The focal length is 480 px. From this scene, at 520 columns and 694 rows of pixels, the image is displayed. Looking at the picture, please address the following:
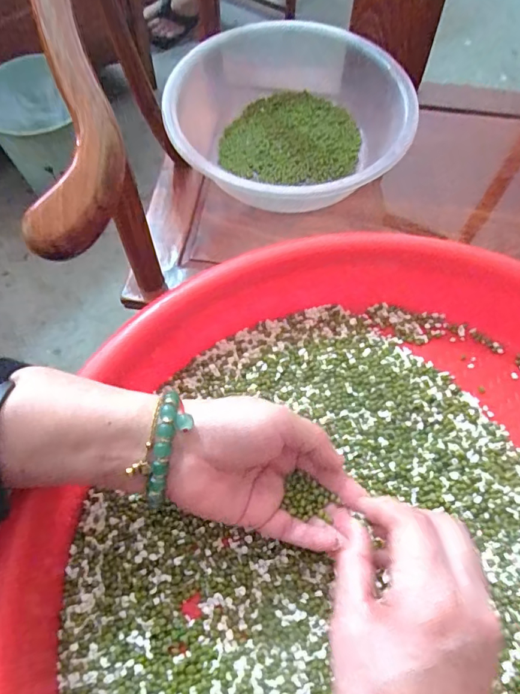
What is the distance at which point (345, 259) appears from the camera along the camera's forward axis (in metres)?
0.40

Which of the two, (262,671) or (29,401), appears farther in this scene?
(262,671)

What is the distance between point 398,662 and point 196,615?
0.554ft

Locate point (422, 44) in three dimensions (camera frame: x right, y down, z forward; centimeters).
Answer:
(22.6, -42.3, 66.5)

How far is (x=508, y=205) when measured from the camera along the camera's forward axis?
614mm

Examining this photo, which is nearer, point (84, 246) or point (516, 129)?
point (84, 246)

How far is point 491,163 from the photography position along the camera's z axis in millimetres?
654

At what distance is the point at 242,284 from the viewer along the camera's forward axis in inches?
15.00

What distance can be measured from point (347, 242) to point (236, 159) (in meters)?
0.31

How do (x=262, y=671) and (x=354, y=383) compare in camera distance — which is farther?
(x=354, y=383)

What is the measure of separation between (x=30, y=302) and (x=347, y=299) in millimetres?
837

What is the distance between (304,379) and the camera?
39.7 centimetres

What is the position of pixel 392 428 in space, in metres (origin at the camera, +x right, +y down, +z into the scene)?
(0.105, 0.065, 0.378)

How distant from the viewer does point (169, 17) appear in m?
1.20

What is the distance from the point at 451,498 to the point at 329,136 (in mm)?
504

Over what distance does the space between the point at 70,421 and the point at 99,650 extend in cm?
16.0

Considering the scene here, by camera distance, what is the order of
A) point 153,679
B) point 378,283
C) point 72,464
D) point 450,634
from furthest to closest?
point 378,283, point 153,679, point 72,464, point 450,634

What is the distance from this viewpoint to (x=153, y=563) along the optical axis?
328mm

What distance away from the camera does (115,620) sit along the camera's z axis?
318 millimetres

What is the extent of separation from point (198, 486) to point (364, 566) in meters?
0.10

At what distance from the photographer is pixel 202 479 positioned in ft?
0.91

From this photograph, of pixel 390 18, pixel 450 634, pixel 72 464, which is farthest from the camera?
pixel 390 18

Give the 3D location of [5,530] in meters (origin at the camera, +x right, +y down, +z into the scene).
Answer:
(-0.150, 0.108, 0.281)
